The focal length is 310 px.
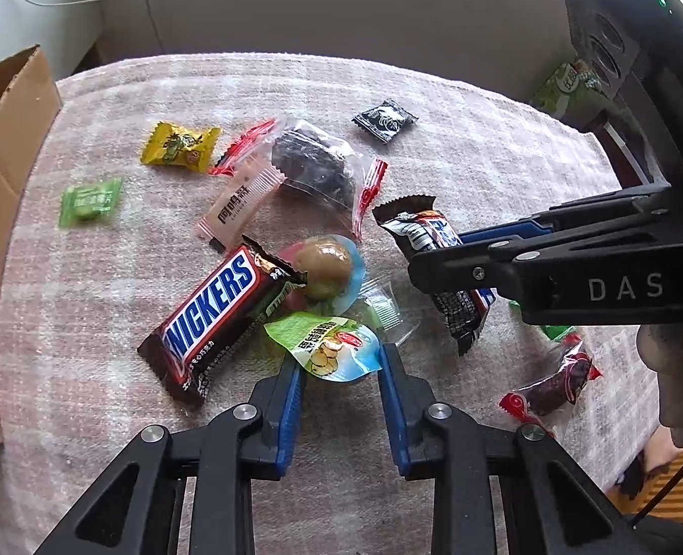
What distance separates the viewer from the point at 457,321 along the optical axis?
134 millimetres

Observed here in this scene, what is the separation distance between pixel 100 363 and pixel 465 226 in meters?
0.219

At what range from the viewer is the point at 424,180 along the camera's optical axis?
191 mm

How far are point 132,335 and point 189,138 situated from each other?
0.110 meters

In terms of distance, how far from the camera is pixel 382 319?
14.3 cm

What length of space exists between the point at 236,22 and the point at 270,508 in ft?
2.330

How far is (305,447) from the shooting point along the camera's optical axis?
0.121m

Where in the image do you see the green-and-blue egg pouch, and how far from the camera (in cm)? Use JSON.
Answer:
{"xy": [331, 346], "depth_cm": 10.8}

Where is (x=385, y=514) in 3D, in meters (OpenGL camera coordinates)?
(0.021, -0.114, -0.116)

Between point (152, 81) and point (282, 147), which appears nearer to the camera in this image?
point (282, 147)

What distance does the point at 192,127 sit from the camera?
16.2 cm

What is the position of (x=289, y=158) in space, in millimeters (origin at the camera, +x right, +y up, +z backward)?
(-25, 57, -140)

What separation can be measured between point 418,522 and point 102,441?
15.6cm

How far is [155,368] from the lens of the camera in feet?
0.379

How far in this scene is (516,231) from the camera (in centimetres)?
12.8

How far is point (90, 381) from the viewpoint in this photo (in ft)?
0.340

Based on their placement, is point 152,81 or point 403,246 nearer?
point 403,246

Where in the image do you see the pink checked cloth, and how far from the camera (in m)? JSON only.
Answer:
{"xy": [111, 291], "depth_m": 0.121}

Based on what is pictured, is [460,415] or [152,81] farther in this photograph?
[152,81]
